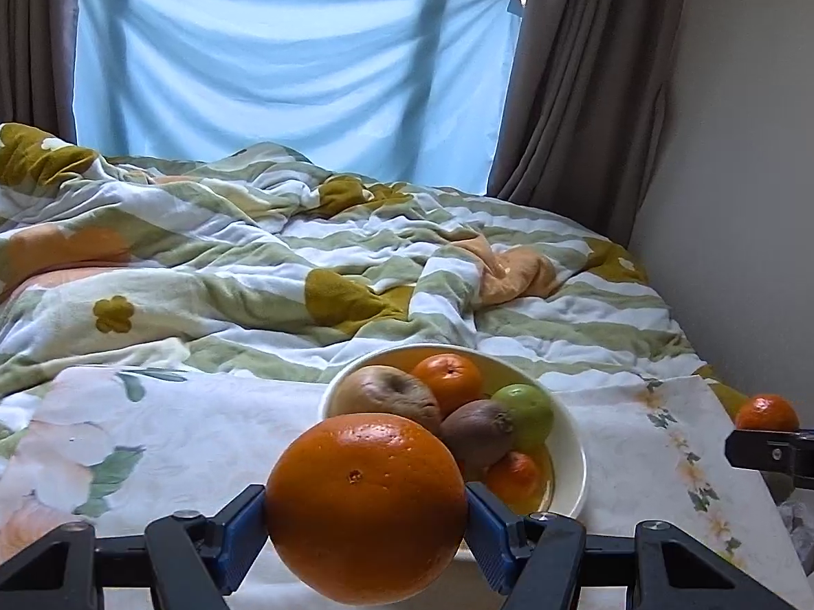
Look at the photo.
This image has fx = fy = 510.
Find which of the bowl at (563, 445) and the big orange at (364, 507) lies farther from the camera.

The bowl.

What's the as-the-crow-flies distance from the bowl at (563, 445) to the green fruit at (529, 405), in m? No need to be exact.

0.05 meters.

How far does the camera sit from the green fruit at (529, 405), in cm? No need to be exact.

35 centimeters.

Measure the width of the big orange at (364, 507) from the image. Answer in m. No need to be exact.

0.05 meters.

